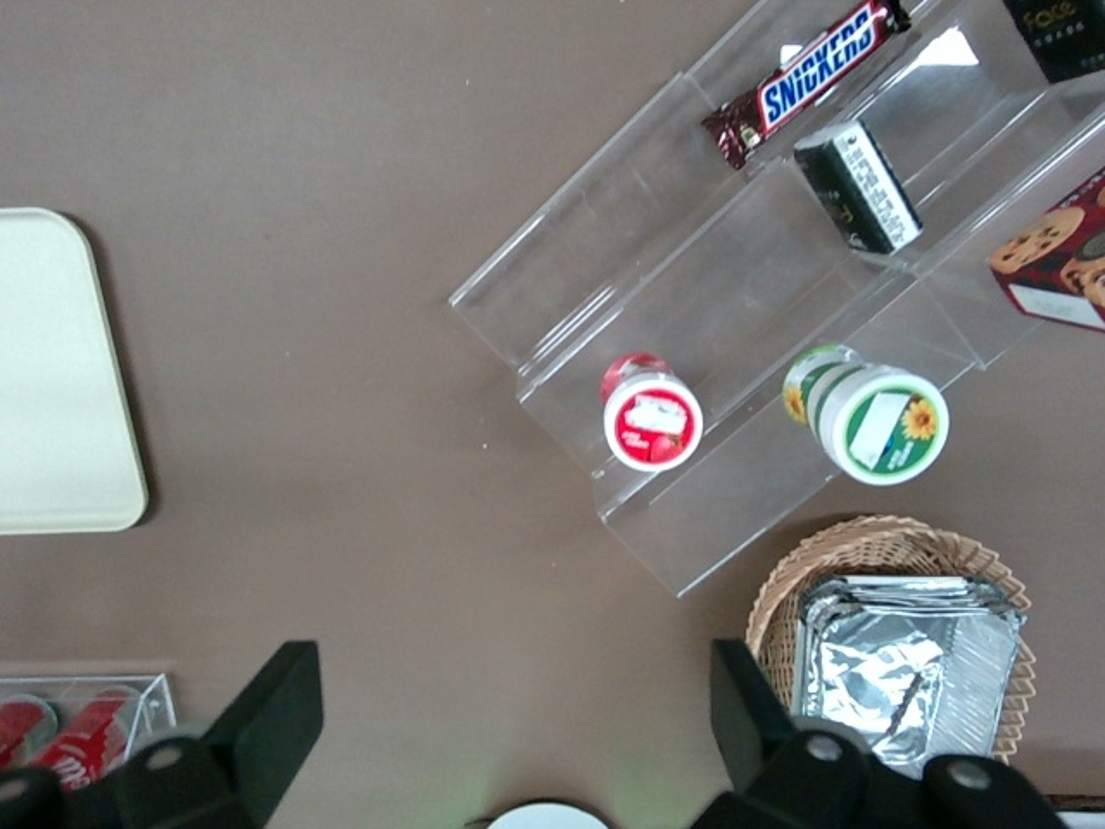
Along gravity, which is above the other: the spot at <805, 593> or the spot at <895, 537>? The spot at <805, 593>
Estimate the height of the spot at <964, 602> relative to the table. About 7.0 centimetres
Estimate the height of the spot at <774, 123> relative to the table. About 4.5 centimetres
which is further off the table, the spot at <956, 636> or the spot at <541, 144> The spot at <956, 636>
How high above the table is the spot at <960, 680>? About 7.1 centimetres
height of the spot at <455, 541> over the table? About 0.0 centimetres
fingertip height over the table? About 39.3 centimetres
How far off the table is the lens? About 52.7 centimetres
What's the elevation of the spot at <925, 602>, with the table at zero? About 7.4 centimetres
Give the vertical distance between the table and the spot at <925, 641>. About 7.3 centimetres
